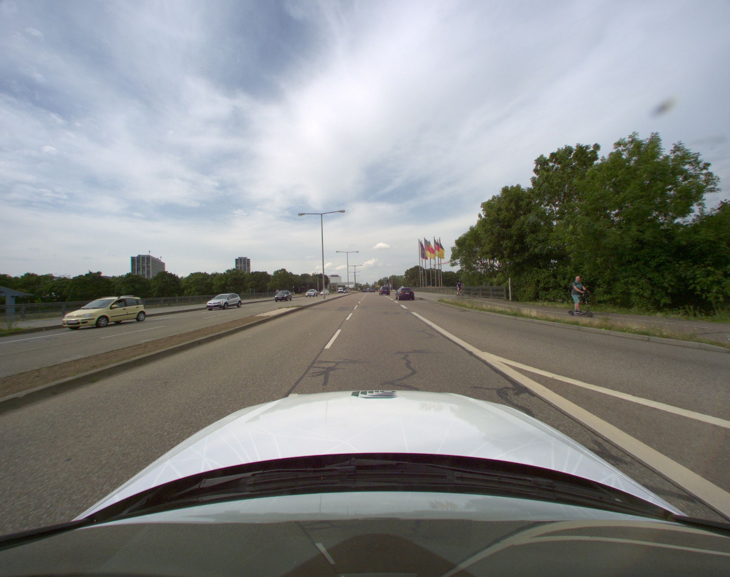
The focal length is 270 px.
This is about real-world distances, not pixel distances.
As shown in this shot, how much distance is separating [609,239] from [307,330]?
44.4 ft

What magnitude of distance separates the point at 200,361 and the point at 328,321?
21.8ft

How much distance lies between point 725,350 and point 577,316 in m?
5.46

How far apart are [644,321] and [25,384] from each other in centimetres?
1702

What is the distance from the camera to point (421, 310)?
17.4 meters

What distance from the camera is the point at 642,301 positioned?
12829 millimetres

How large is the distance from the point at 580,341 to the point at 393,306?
1393cm

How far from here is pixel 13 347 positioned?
29.1ft

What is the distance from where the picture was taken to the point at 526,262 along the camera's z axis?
1888 cm

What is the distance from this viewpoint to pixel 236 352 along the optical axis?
658cm

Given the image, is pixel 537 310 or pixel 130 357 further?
pixel 537 310

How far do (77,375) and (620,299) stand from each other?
20.0 meters

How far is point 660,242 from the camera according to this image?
39.6 feet

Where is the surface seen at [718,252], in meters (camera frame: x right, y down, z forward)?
(13.75, -1.32, 10.78)

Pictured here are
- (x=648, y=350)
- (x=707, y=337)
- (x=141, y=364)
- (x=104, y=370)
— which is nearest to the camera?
(x=104, y=370)

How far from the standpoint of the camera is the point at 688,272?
1139 cm

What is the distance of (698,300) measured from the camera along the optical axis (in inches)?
573

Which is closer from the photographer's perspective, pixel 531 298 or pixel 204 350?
pixel 204 350

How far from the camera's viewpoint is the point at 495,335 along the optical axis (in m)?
8.48

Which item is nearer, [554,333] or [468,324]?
[554,333]

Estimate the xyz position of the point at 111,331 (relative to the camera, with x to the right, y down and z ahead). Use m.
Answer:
(-11.43, 1.93, 12.08)

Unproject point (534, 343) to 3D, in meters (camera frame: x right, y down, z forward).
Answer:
(4.32, 1.48, 7.19)

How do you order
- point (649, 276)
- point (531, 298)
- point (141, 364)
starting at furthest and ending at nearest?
point (531, 298), point (649, 276), point (141, 364)
